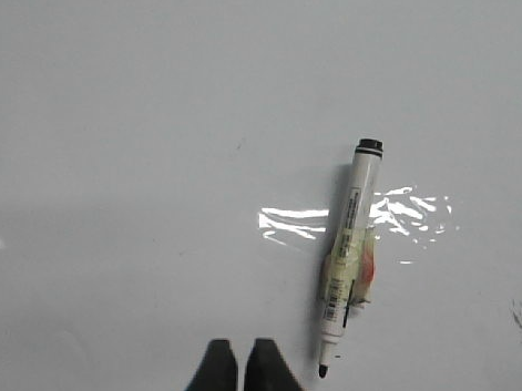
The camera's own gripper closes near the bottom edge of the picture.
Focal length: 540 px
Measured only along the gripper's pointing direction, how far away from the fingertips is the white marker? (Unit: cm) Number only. 17.7
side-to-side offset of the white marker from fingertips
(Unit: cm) right 5.9
